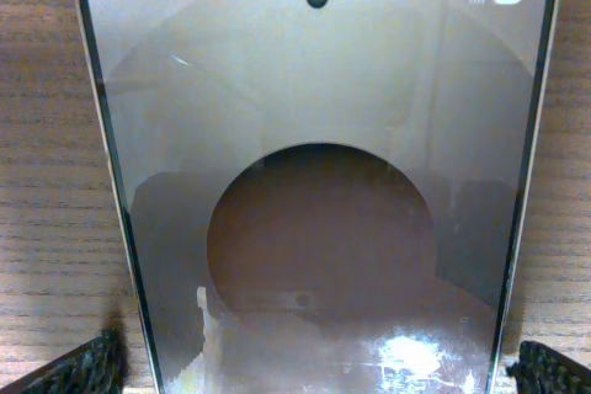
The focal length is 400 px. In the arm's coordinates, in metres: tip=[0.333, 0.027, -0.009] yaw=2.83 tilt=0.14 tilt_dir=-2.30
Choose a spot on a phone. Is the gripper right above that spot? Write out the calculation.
Phone: at (320, 122)
Where the gripper would land: (324, 363)
Error right in the picture ≈ -0.001 m
Error up in the picture ≈ 0.055 m
Picture right, in the arm's axes = (cos(yaw), sin(yaw)) = (cos(2.83), sin(2.83)) = (-0.952, 0.307)
Picture up, in the arm's axes = (-sin(yaw), cos(yaw)) = (-0.307, -0.952)
Move = error right · picture right + error up · picture up = -0.001 · (-0.952, 0.307) + 0.055 · (-0.307, -0.952) = (-0.016, -0.053) m
Goal = tip + move = (0.333, 0.027) + (-0.016, -0.053) = (0.317, -0.026) m
Length of the move = √((-0.016)² + (-0.053)²) = 0.055 m
Lined up (within 0.02 m)? 0.055 ≥ 0.02, so no
